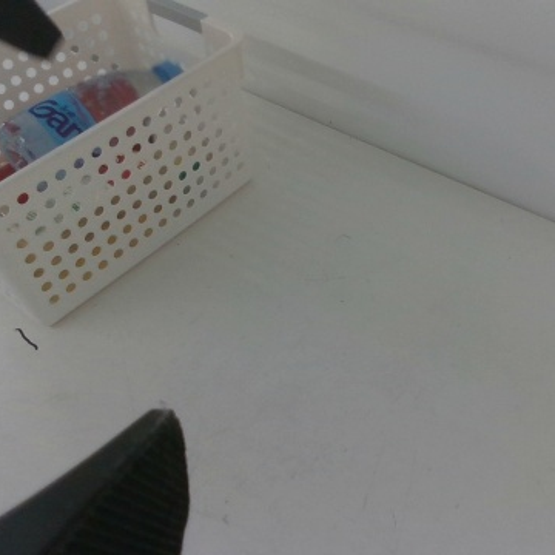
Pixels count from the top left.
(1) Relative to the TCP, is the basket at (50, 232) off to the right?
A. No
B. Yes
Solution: A. No
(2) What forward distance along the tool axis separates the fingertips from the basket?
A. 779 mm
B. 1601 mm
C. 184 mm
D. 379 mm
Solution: D. 379 mm
